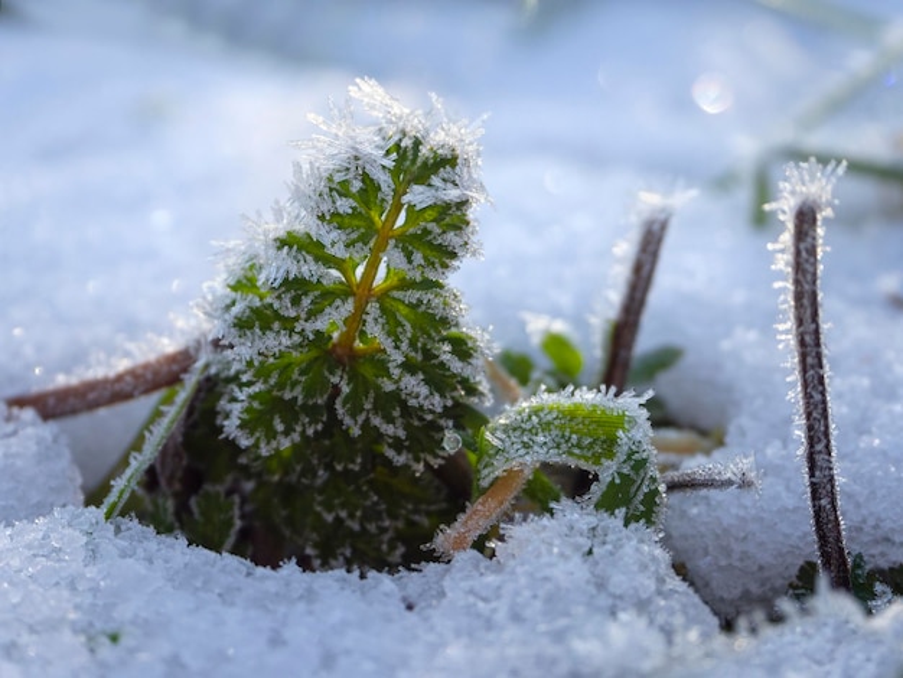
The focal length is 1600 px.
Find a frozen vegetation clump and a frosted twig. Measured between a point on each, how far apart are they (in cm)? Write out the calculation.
Frozen vegetation clump: at (341, 357), depth ~ 17.6 cm
Frosted twig: at (809, 351), depth ~ 16.4 cm
Offset across the image ~ 4.9 cm
Depth offset = 17.6 - 16.4 = 1.2 cm
Distance = sqrt(offset across the image**2 + depth offset**2) = sqrt(4.9**2 + 1.2**2) = 5.0 cm
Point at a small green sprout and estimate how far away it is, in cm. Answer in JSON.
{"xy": [570, 445], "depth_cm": 16.9}
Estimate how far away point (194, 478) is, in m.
0.194
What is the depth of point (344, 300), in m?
0.173
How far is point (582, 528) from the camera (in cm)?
15.8
